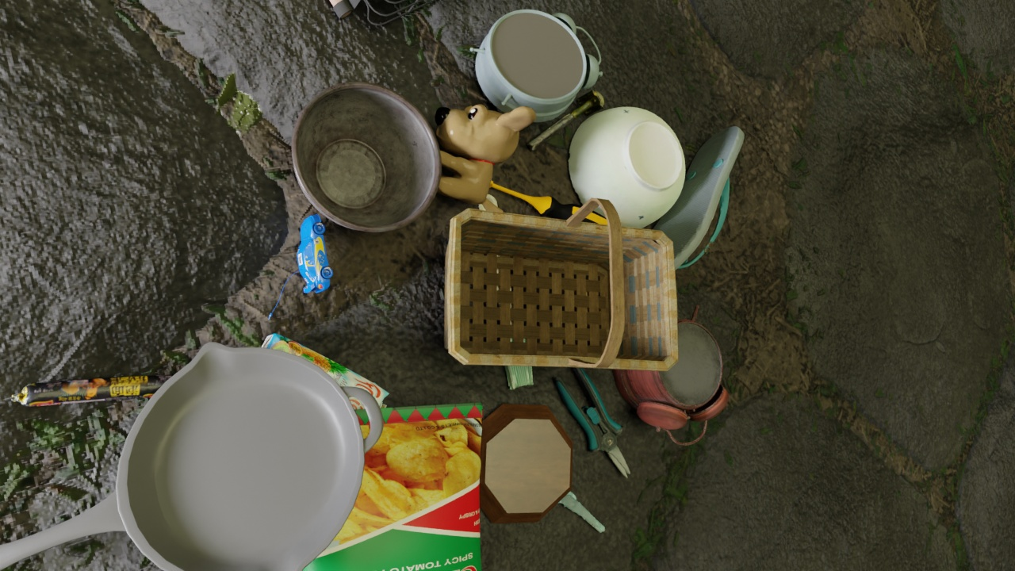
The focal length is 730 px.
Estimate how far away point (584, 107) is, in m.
0.846
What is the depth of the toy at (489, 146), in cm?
76.1
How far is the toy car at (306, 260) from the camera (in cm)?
68.4
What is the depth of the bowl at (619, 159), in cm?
87.6
